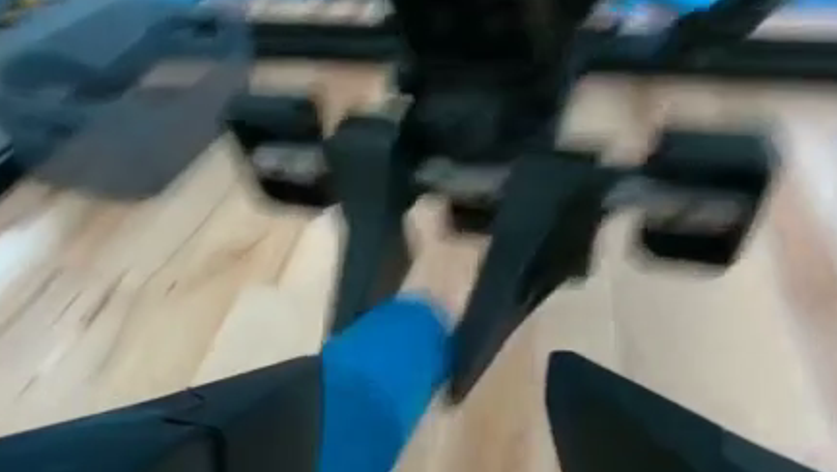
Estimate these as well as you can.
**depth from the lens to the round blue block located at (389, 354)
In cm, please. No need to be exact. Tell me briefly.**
Around 15cm.

